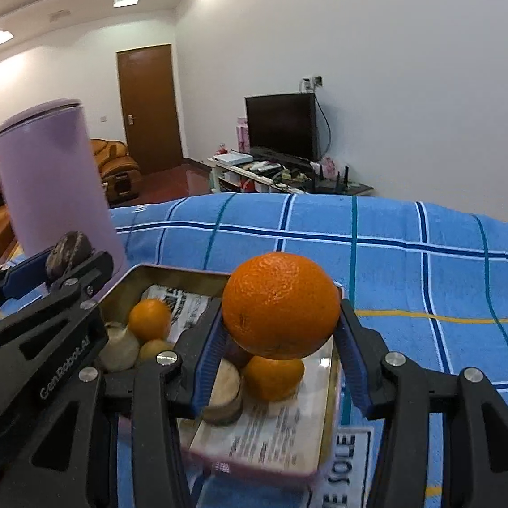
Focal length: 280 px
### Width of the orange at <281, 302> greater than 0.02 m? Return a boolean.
true

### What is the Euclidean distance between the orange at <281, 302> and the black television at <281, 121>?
187.6 cm

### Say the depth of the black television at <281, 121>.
178.7 cm

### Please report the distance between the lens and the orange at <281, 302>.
9.4 cm

